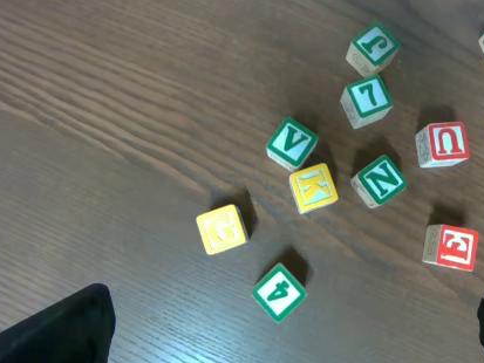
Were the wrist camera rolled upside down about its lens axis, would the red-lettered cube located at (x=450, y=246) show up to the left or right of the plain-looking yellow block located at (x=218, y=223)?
left
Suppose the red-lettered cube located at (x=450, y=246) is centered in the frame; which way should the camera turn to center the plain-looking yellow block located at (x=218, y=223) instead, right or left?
left
